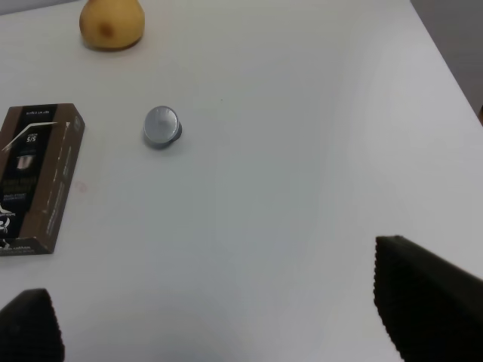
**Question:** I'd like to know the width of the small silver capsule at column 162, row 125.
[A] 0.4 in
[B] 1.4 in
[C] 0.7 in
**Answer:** B

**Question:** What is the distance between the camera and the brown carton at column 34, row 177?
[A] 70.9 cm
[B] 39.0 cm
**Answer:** B

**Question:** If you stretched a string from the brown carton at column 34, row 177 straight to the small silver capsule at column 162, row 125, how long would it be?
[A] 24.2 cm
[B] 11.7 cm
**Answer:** B

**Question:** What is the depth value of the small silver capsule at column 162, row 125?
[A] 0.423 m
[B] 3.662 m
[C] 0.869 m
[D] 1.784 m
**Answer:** A

